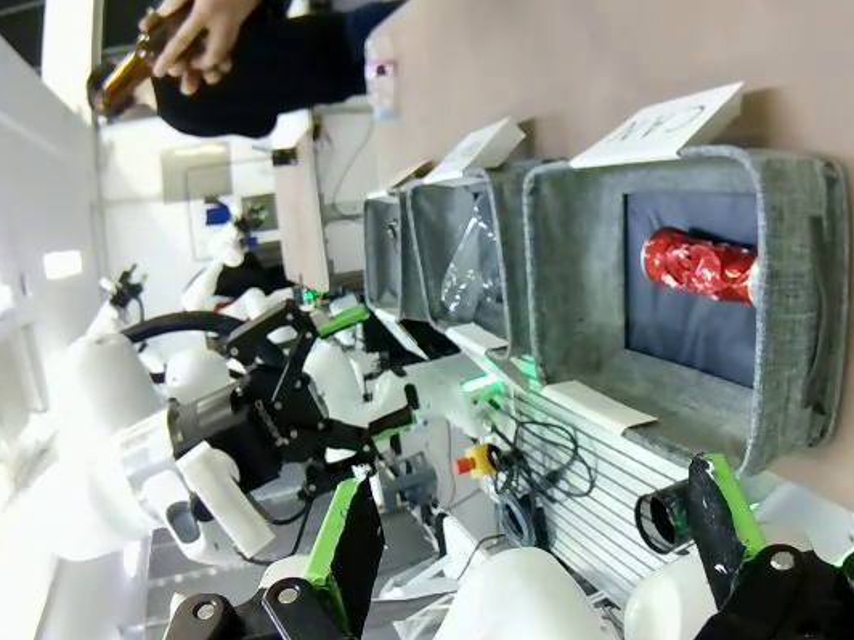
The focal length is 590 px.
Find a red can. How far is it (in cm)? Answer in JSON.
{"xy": [681, 262], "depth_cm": 45.7}
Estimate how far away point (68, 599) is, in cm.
231.4
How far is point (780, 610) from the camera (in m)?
0.085
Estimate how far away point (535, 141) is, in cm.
69.9
